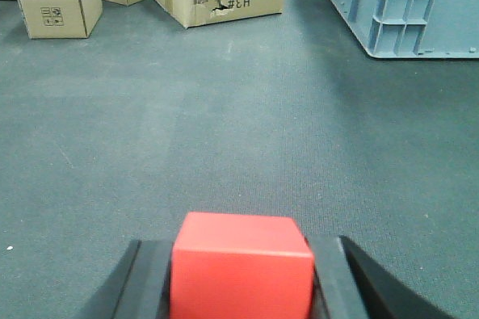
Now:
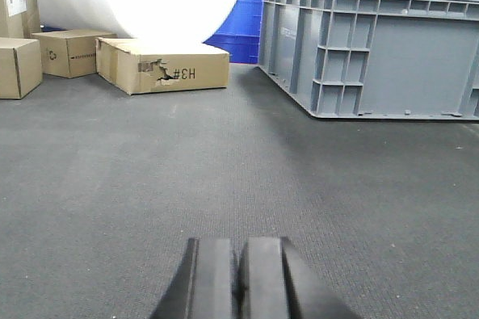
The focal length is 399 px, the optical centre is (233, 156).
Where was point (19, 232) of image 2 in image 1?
[110, 197]
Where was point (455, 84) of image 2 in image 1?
out of view
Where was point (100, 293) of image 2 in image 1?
hidden
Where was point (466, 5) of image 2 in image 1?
out of view
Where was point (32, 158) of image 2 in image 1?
[108, 112]
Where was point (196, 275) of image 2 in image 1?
on the gripper
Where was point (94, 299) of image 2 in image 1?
hidden
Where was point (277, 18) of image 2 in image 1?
out of view
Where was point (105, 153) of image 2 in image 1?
[172, 105]
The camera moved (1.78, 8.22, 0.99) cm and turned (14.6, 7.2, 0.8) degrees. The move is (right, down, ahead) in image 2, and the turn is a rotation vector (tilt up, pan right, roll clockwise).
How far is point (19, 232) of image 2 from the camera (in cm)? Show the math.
In image 1: (110, 197)
Lens distortion: small
With the camera's turn undone = (110, 197) rotated by (-14.6, -7.2, -0.8) degrees = (44, 312)
Shift in y = 312 - 232 = 80 px
Pixels from centre = 312 - 156 = 156 px
Depth = (focal length · move down - pixels from centre · move ahead) / shift = (399 · 8.22 - 156 · 0.99) / 80 = (3279.78 - 154.44) / 80 = 3125.34 / 80 = 39.1 cm
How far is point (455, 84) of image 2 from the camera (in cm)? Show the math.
In image 1: out of view, so can't triangulate
Depth by eye ≈ 77.5 cm
